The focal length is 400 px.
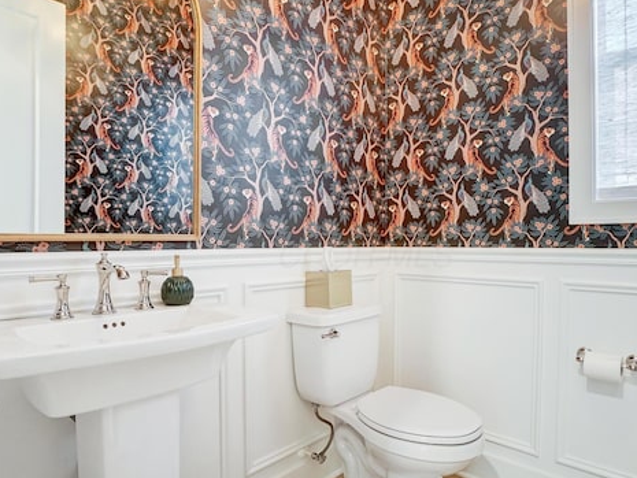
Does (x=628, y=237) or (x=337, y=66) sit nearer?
(x=628, y=237)

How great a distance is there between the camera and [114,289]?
51.1 inches

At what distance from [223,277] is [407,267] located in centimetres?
98

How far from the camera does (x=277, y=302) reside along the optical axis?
1696 millimetres

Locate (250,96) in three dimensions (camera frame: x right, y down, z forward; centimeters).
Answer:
(-26, -55, 163)

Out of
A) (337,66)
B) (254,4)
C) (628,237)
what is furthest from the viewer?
(337,66)

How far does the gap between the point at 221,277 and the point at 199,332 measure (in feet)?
1.91

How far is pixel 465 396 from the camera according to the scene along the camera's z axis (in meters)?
1.82

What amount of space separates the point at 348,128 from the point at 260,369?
1199mm

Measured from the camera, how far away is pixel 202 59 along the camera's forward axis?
1.49 m

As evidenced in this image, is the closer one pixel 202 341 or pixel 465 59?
pixel 202 341

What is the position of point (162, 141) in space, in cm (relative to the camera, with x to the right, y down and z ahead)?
(-50, -32, 142)

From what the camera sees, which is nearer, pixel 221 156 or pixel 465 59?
pixel 221 156

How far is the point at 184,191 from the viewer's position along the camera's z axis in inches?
57.2

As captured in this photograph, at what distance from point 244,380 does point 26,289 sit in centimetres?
76

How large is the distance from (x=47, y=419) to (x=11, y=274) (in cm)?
41

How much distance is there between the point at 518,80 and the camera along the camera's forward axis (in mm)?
1650

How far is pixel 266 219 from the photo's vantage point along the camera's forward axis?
1670mm

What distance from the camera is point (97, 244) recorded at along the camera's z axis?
1.29 metres

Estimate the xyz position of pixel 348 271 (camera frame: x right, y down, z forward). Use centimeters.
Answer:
(14, 15, 177)

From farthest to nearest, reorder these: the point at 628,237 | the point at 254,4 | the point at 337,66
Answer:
1. the point at 337,66
2. the point at 254,4
3. the point at 628,237

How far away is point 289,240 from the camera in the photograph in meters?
1.75

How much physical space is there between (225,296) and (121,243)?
1.27 ft
